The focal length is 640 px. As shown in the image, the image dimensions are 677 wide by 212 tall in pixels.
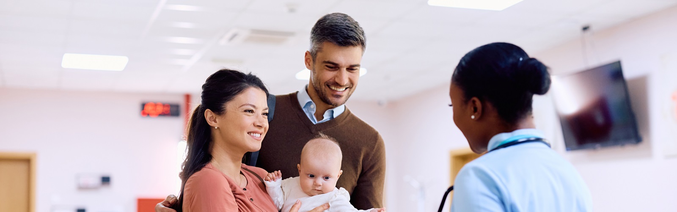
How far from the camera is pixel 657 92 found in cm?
544

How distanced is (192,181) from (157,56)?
5395mm

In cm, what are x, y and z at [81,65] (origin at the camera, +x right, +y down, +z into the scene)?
(-290, -46, 725)

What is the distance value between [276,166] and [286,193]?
0.41 feet

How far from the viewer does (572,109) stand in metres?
6.00

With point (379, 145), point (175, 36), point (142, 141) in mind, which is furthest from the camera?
point (142, 141)

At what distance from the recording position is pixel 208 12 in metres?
5.17

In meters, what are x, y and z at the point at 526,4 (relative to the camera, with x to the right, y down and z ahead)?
(1.48, -0.79, 5.04)

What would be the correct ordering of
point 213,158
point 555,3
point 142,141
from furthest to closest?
point 142,141, point 555,3, point 213,158

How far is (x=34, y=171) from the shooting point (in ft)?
28.7

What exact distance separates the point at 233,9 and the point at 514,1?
2.19m

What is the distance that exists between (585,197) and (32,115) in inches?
349

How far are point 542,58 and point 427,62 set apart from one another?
49.6 inches

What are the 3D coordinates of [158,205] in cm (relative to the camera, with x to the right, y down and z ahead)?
(-54, 30, 192)

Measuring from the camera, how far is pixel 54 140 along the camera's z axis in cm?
888

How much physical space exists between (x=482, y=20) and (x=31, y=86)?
6.18m

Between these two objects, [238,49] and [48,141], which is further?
[48,141]

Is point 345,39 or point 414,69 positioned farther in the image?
point 414,69

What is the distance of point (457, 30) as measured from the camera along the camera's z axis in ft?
19.2

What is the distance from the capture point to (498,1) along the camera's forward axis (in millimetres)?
4973

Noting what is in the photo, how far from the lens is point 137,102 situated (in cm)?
937

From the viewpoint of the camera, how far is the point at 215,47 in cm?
647

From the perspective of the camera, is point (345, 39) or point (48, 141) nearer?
point (345, 39)
